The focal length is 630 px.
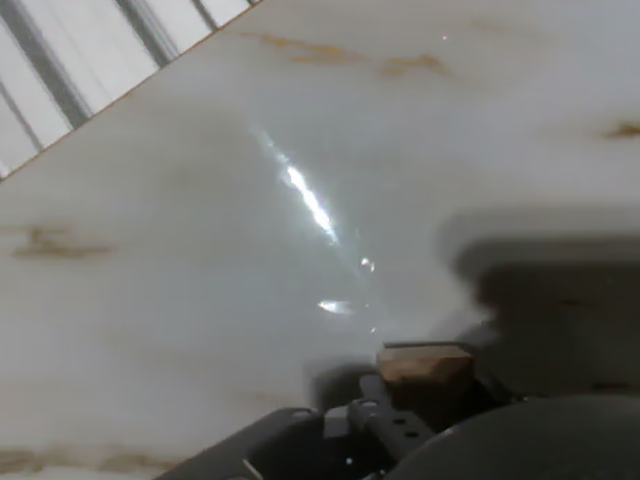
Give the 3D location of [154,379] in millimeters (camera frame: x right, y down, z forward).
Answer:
(-68, 57, 261)

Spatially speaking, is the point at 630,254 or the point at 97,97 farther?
the point at 97,97

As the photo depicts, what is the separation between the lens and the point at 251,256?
0.836 ft

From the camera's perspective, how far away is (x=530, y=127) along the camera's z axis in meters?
0.24

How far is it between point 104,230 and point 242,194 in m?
0.06

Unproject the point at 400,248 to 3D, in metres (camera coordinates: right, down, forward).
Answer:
(0.031, 0.003, 0.249)

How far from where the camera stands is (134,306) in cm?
26.1

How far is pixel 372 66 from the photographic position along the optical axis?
247mm

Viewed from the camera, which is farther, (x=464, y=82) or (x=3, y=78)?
(x=3, y=78)

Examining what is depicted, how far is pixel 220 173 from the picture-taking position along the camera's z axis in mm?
255

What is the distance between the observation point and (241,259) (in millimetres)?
255

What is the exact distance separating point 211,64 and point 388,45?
0.231 ft

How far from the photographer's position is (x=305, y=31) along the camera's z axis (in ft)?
0.82

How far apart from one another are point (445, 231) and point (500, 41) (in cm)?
7.5

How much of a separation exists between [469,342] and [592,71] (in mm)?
112

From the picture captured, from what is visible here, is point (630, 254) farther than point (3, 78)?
No

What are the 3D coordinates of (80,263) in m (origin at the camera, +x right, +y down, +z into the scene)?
(-0.098, 0.010, 0.263)

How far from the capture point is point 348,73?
0.25 m

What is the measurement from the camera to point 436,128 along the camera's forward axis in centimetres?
24.5

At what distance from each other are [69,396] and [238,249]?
94 millimetres

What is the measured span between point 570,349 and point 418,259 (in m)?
0.07
